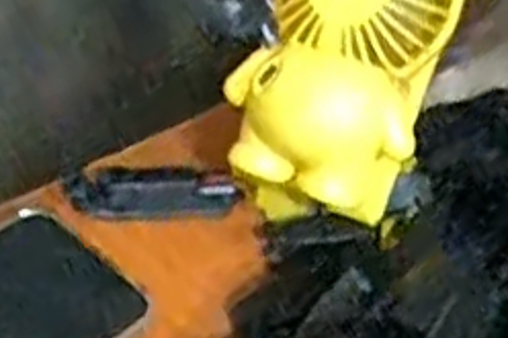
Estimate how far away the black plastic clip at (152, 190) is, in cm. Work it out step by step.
Opposite edges: (64, 193), (242, 193)
Physical span ≈ 7.7 cm
Apparent span = 242 - 64 = 178 px
Focal length ≈ 1210 px
Distance from the camera = focal length × physical span / apparent span = 1210 × 7.7 / 178 = 52.3 cm
